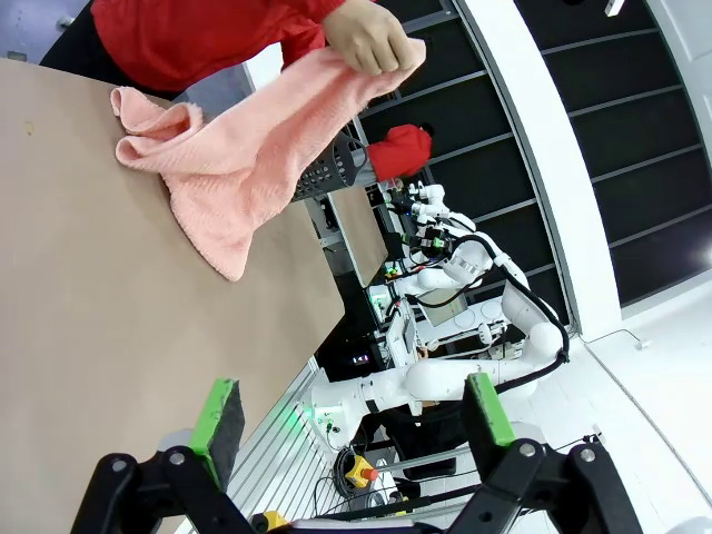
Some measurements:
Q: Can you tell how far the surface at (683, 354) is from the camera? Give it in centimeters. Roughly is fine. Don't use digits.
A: three hundred two centimetres
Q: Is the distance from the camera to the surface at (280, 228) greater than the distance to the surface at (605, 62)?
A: no
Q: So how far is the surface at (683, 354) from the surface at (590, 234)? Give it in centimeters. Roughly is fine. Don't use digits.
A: one hundred seventy-seven centimetres
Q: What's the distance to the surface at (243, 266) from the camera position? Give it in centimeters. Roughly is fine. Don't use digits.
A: seventy centimetres
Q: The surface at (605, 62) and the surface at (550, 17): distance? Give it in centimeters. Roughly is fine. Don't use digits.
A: eighty-four centimetres
